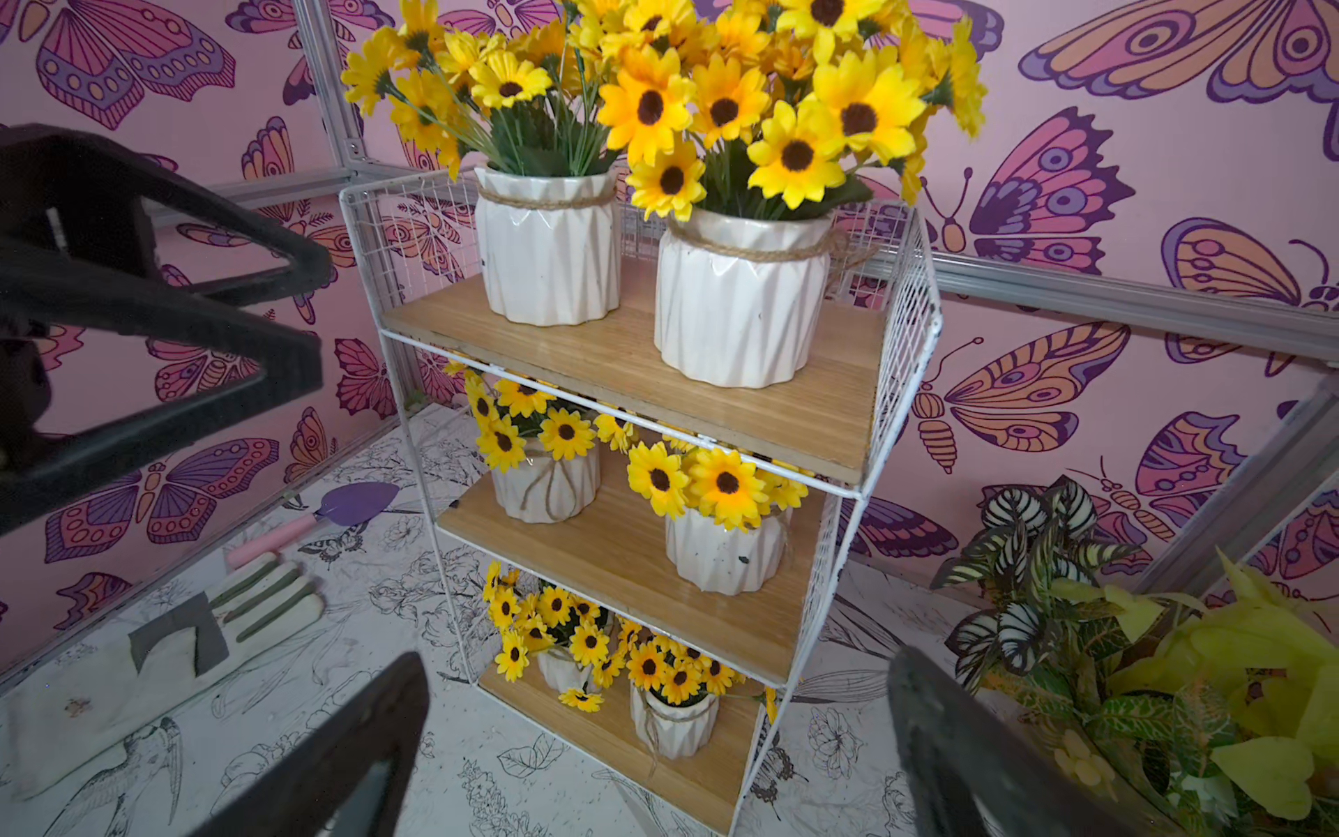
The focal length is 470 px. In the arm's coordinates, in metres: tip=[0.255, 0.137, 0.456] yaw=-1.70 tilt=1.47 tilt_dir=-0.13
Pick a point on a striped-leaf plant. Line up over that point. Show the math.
Striped-leaf plant: at (1029, 552)
Going straight down, the gripper lands: below the image
Offset right in the image ~ 0.298 m
Offset up in the image ~ 0.211 m
Image right, in the arm's axes = (cos(yaw), sin(yaw)) = (cos(-1.70), sin(-1.70)) = (-0.129, -0.992)
Image up, in the arm's axes = (-sin(yaw), cos(yaw)) = (0.992, -0.129)
Move = offset right * image right + offset up * image up = 0.298 * (-0.129, -0.992) + 0.211 * (0.992, -0.129) = (0.171, -0.323) m
Goal = tip + move = (0.255, 0.137) + (0.171, -0.323) = (0.426, -0.186) m
Distance to move = sqrt(0.171**2 + (-0.323)**2) = 0.365 m
Lined up before moving (within 0.02 m)? 0.365 >= 0.02, so no
